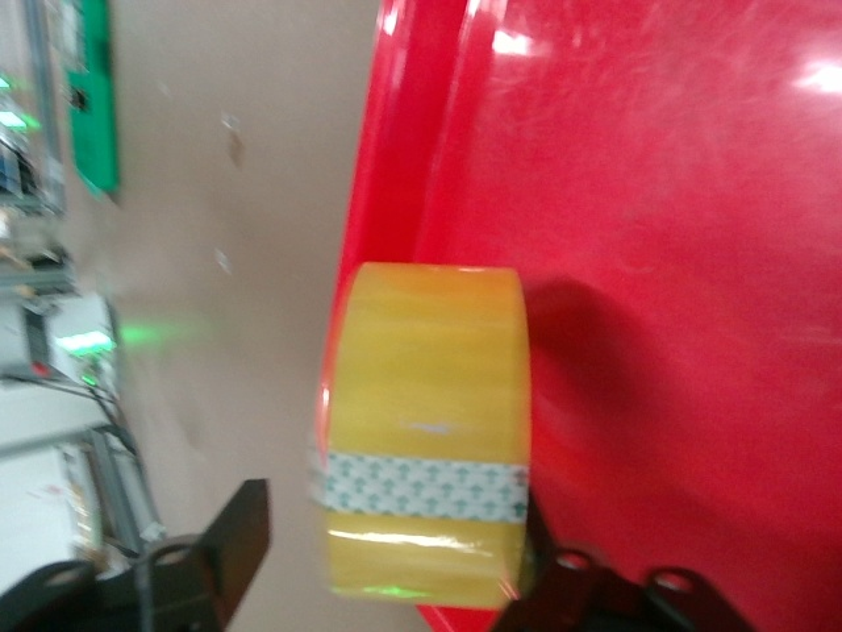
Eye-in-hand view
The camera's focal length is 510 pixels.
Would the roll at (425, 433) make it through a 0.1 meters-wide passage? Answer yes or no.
Yes
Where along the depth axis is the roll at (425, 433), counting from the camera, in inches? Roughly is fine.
5
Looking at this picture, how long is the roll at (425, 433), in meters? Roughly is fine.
0.09
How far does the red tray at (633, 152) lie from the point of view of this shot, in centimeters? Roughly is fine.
17
